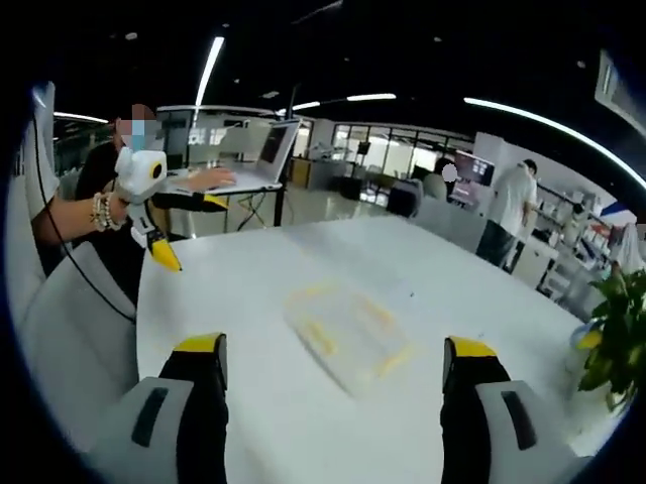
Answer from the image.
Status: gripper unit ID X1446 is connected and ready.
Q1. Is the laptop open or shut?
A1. It is open.

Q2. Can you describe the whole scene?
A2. A pale table with a clear, yellow-edged container on it fills the middle of the view, with two black, white and yellow gripper jaws at the bottom edge. On the left, someone with beaded bracelets holds a white and yellow gripper device, and there is a laptop on a desk behind the table. A leafy green plant is on the right, and other people are in the large, dark-ceilinged office behind.

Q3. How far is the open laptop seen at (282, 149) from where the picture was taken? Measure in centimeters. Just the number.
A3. 71.4

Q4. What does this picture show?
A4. It shows a gripper's view of a white table with a clear container on it, in an office with several people around.

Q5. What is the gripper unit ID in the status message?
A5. The gripper unit ID is X1446.

